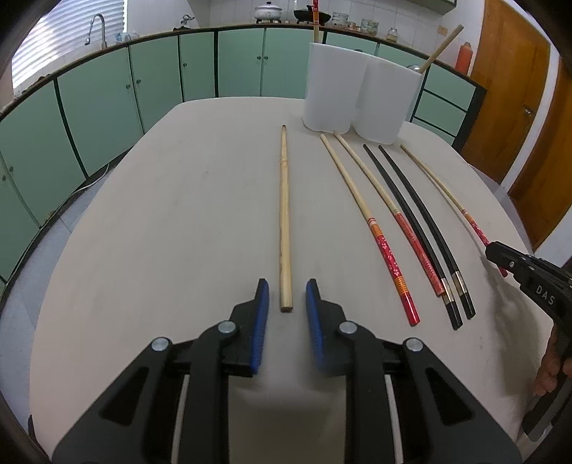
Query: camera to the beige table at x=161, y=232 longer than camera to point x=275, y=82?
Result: No
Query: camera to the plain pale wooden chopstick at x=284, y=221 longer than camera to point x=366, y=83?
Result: No
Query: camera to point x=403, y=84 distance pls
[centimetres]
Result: About 20.1 centimetres
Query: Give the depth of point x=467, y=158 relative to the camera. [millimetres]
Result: About 1607 millimetres
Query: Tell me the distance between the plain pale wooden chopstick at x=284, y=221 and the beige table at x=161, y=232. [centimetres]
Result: About 9.5 centimetres
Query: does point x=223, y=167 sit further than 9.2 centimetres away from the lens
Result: Yes
